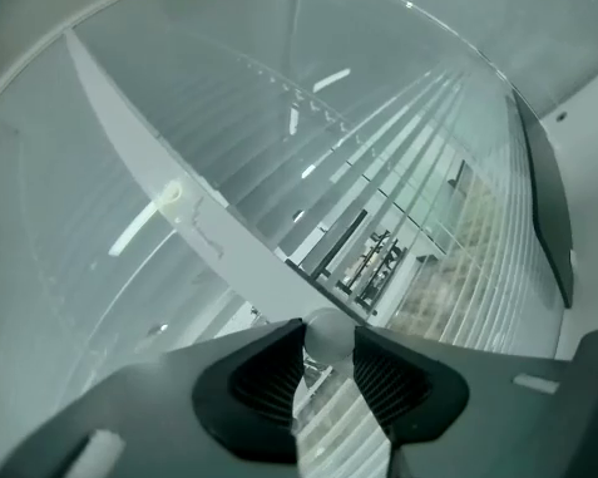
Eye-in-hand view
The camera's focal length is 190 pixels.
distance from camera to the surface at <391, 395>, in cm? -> About 5.9 centimetres
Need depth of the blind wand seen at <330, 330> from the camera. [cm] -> About 9.9 centimetres
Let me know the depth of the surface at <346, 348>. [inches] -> About 3.8 inches
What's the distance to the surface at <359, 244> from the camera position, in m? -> About 0.155 metres
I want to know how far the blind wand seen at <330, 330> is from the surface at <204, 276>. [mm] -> About 95 millimetres
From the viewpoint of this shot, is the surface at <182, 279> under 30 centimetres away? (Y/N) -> Y
